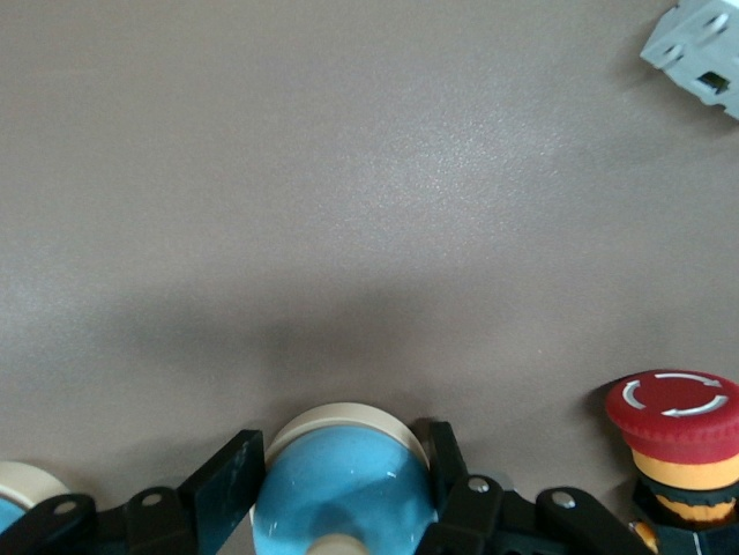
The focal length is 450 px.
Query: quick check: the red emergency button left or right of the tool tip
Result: Right.
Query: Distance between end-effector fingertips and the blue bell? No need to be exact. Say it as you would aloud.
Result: Two inches.
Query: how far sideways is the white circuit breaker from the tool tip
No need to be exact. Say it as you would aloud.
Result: Right by four inches.
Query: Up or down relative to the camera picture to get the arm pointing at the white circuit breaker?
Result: Up.
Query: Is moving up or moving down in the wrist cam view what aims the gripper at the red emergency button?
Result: Up.
